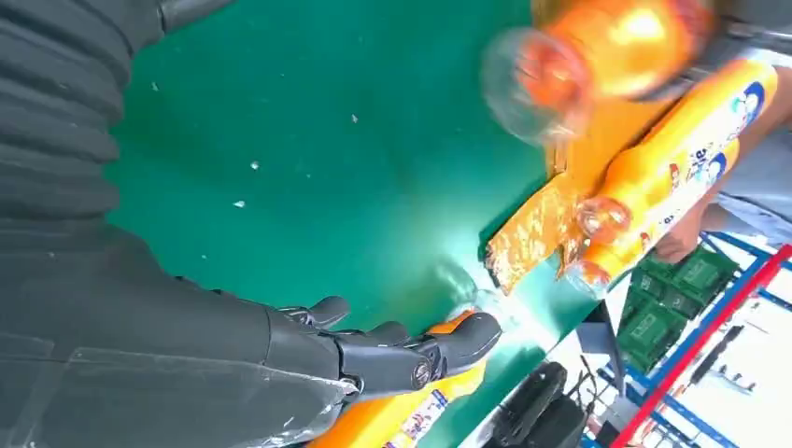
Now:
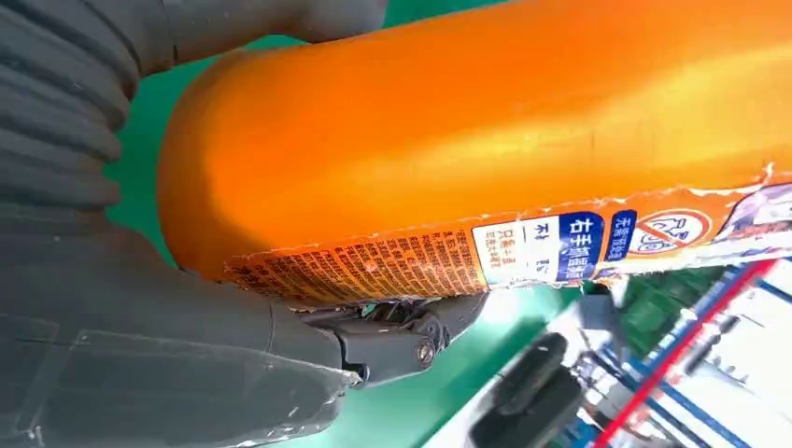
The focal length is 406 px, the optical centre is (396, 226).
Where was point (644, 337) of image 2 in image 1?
[648, 350]
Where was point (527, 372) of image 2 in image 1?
[527, 402]
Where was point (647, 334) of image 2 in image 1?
[650, 347]
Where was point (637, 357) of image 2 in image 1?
[641, 371]
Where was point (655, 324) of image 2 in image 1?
[658, 336]
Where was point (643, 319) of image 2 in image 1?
[645, 332]
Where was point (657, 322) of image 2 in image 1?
[659, 334]
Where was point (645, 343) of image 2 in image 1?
[649, 357]
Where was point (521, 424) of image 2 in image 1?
out of view
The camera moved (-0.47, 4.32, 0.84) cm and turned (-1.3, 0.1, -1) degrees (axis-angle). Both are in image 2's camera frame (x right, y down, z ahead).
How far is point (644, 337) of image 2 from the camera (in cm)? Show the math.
In image 1: (648, 350)
Lens distortion: small
Corrected for the turn = (648, 350) rotated by (1.3, -0.1, 1) degrees = (643, 344)
Disparity in y = 344 - 337 = 7 px, too small to triangulate
Depth by eye ≈ 249.0 cm
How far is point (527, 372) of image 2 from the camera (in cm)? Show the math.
In image 1: (527, 402)
Lens distortion: small
Corrected for the turn = (527, 402) rotated by (1.3, -0.1, 1) degrees = (522, 393)
Disparity in y = 393 - 372 = 21 px
Pixels from centre = 393 - 226 = 167 px
Depth = (focal length · move down - pixels from centre · move ahead) / disparity = (406 · 4.32 - 167 · 0.84) / 21 = (1753.92 - 140.28) / 21 = 1613.64 / 21 = 76.8 cm
